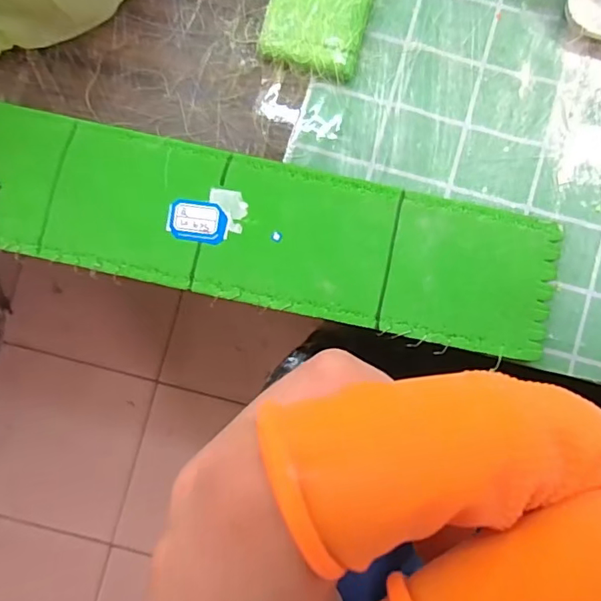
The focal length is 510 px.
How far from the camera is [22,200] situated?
31.5cm

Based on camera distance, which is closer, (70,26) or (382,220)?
(382,220)

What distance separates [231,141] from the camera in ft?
1.009

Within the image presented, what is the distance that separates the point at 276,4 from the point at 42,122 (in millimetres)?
148

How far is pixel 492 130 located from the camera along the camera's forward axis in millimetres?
283

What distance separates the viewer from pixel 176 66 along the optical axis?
31.4 centimetres

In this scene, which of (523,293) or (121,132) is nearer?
(523,293)

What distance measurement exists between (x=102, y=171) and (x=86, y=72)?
2.65 inches

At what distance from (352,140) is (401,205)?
5.2 centimetres

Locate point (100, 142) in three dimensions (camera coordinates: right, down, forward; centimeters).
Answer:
(-11.0, -9.1, 30.6)

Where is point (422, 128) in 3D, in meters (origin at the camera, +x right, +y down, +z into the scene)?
(0.073, -0.103, 0.287)

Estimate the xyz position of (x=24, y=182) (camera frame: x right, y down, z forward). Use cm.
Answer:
(-15.2, -6.9, 31.5)

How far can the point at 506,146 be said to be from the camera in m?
0.282

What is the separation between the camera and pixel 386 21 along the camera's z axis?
0.958 feet

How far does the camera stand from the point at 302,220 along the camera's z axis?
0.287 meters

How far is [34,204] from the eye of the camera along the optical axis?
314 millimetres

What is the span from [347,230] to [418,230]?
0.040 metres

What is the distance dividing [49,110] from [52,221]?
68mm

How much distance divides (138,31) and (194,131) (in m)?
0.071

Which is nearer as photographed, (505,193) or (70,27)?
(505,193)

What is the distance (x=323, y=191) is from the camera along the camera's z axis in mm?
286
